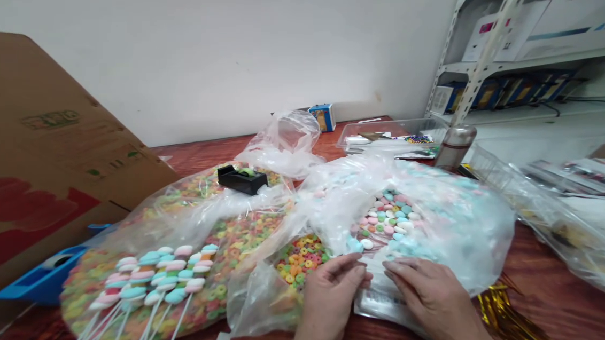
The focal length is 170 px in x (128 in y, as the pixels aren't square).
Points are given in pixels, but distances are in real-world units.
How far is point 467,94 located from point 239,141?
123.8 centimetres

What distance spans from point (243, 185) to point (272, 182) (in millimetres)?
80

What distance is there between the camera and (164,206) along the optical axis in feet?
1.759

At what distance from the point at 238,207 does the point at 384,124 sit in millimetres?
786

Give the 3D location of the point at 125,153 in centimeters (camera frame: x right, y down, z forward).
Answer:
(-58.9, -7.5, 60.2)

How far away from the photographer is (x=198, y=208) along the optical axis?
0.452 metres

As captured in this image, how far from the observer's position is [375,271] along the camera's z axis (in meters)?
0.306

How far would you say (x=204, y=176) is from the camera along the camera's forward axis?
0.564 m

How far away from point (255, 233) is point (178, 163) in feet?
2.927

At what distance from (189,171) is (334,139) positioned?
0.753m

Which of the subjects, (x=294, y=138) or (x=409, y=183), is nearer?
(x=409, y=183)

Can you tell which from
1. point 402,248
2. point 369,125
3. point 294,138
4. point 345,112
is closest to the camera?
point 402,248

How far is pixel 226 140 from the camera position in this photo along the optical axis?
3.904 feet

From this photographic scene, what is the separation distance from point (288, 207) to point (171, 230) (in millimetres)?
281

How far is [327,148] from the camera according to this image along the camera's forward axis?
79.7 centimetres

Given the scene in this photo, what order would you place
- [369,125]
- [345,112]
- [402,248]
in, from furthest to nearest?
1. [345,112]
2. [369,125]
3. [402,248]

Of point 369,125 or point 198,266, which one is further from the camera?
point 369,125

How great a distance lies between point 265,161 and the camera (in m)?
0.493

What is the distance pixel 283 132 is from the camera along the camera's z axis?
678 millimetres

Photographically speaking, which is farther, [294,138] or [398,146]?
[294,138]

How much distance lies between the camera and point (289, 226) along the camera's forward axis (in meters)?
0.376

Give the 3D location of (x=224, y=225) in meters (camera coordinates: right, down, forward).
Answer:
(-0.187, 0.176, 0.427)

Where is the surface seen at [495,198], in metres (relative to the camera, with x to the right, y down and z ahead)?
(0.458, 0.089, 0.369)
